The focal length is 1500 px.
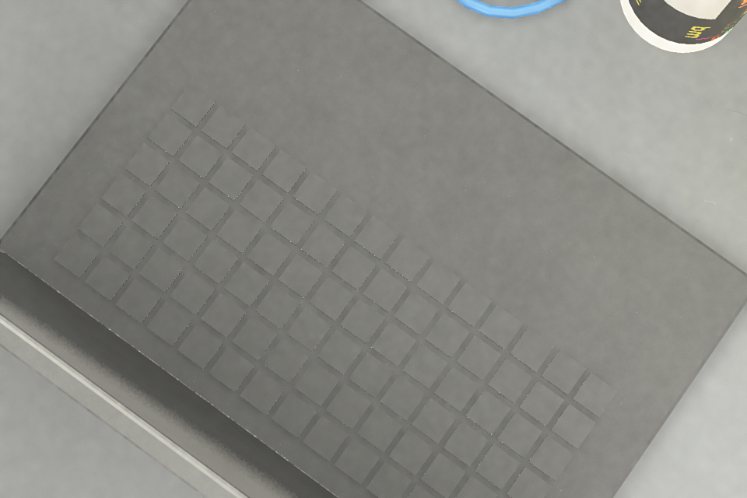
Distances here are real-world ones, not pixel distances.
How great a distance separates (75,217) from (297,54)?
0.139 metres

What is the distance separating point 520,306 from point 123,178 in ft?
0.682

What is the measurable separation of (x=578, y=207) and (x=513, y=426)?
0.115 meters

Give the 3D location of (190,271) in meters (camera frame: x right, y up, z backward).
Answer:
(-0.090, -0.011, -0.741)

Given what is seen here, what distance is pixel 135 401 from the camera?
1.875 feet

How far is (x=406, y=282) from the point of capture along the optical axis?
746mm

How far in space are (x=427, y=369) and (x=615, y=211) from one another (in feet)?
0.409

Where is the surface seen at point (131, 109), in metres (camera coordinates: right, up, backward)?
(-0.121, 0.070, -0.755)

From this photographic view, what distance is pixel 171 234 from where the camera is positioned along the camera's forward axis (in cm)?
74.4

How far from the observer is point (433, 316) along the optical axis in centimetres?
74.3

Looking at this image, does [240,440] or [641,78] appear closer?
[240,440]

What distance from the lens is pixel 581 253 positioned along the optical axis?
75.2cm

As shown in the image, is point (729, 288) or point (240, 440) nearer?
point (240, 440)

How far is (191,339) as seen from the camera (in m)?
0.736

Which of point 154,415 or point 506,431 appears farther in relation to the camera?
point 506,431

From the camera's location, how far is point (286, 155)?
29.64 inches

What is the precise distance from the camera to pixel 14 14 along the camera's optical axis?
2.534 ft
